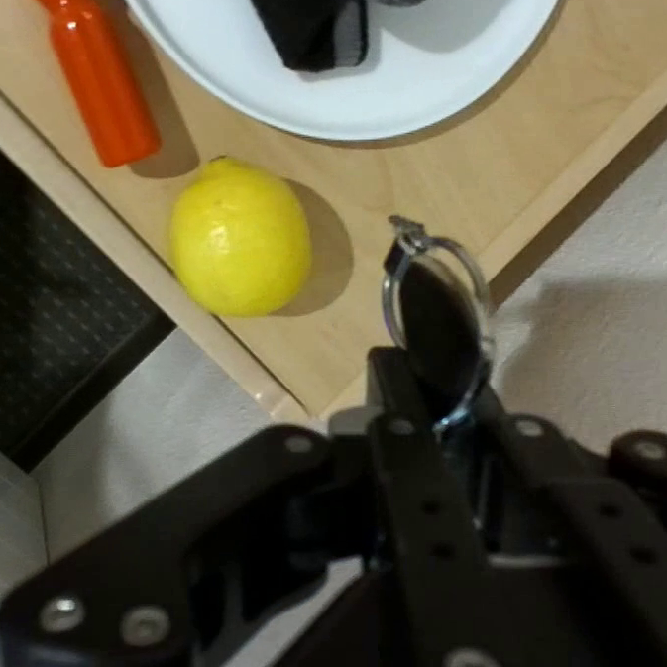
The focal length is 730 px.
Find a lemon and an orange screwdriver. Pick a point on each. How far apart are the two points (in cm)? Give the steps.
Lemon: pixel (241, 239), depth ≈ 32.1 cm
Orange screwdriver: pixel (100, 72), depth ≈ 31.1 cm
Gap across the image ≈ 9.2 cm
Depth gap = 32.1 - 31.1 = 1.0 cm
Straight-line distance = √(gap across the image² + depth gap²) = √(9.2² + 1.0²) = 9.3 cm
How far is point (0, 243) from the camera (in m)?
1.044
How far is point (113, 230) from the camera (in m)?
0.373
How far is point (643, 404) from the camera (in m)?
0.445
